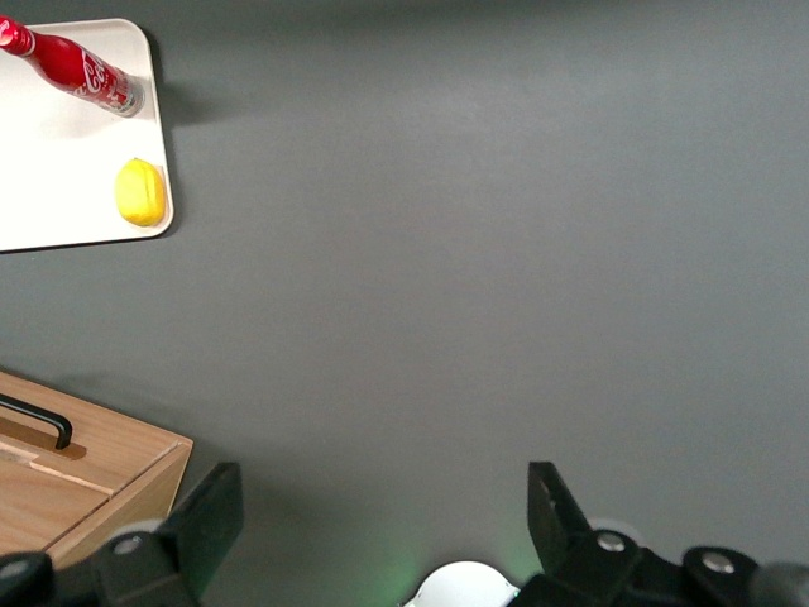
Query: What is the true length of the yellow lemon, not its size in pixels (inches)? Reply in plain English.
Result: Approximately 3.2 inches.
